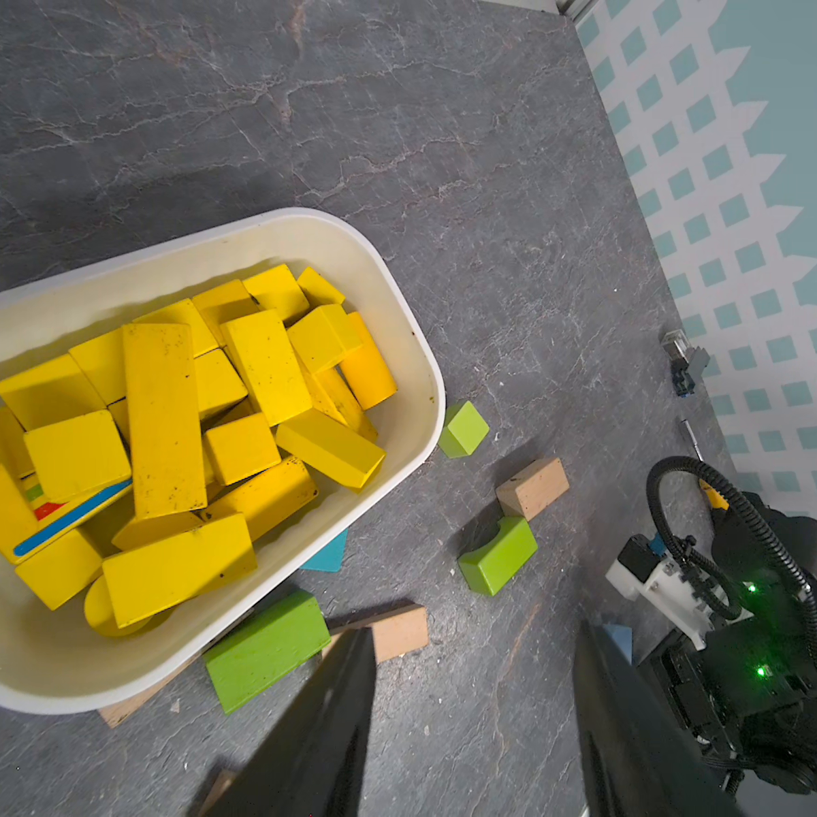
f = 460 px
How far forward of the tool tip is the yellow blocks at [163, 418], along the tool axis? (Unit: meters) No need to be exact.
0.14 meters in the pointing direction.
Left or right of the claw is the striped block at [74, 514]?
From what I can see, left.
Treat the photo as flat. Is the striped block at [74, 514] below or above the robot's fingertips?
In the photo, the striped block at [74, 514] is above the robot's fingertips.
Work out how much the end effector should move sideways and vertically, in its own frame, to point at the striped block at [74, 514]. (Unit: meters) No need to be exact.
To center the striped block at [74, 514] on the tool axis, the gripper moves 0.19 meters to the left and 0.06 meters down.
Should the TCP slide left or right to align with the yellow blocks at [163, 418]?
Hmm, left.
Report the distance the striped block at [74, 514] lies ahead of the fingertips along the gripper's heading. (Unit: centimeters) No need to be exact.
Approx. 11 centimeters.
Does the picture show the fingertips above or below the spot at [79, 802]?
In the picture, the fingertips are above the spot at [79, 802].
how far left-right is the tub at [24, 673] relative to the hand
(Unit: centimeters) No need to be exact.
For the tub at [24, 673]: 18 centimeters to the left.
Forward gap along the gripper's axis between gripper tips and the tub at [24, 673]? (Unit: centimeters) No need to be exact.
That'd be 5 centimeters.
